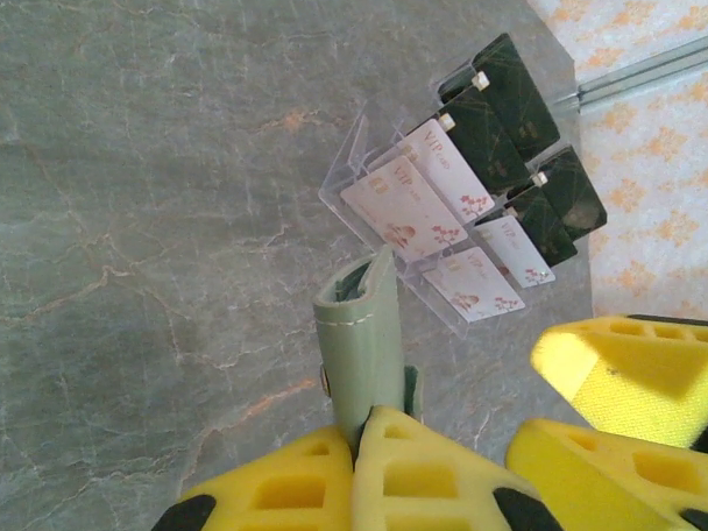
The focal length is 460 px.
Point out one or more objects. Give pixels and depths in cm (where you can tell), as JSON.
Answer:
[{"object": "clear stand", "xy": [355, 162]}, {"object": "sage-green card holder", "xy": [361, 337], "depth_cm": 8.1}]

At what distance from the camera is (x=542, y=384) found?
516 mm

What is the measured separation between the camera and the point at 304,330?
0.286 meters

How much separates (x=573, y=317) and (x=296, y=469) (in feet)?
2.048

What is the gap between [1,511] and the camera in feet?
0.561

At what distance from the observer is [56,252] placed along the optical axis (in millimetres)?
194

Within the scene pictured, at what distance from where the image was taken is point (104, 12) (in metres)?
0.221

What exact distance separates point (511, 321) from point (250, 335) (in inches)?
12.58

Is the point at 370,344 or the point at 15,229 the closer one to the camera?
the point at 370,344

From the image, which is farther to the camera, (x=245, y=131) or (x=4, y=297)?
(x=245, y=131)

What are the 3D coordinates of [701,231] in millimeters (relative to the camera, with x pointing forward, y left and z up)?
(687, -522, 51)

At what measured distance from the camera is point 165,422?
0.218 m

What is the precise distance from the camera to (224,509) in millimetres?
60

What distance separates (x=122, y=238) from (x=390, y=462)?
18.9 centimetres

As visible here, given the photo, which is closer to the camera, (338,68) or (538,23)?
(338,68)

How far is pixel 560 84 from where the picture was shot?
696 mm

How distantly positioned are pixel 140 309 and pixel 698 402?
22.4 cm

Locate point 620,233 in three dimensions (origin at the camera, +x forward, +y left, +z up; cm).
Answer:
(76.6, -44.5, 5.3)
